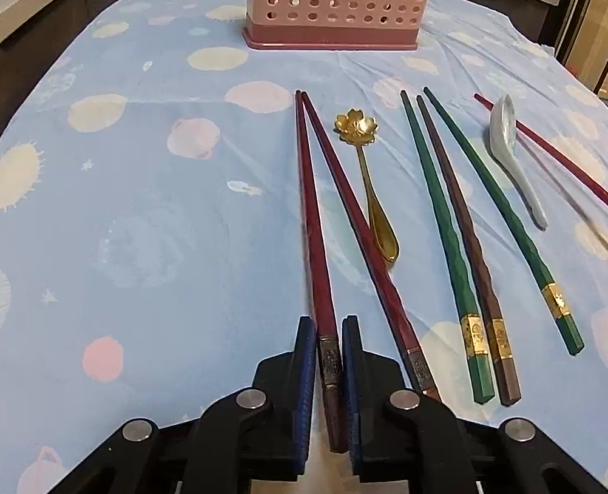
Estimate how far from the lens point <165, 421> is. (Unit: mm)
120 mm
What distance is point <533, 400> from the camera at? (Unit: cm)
13.0 cm
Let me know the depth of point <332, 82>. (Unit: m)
0.274 m
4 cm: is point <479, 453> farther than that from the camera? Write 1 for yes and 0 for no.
1
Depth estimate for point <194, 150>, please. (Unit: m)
0.210 m
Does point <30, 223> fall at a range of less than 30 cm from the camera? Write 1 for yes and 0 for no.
1
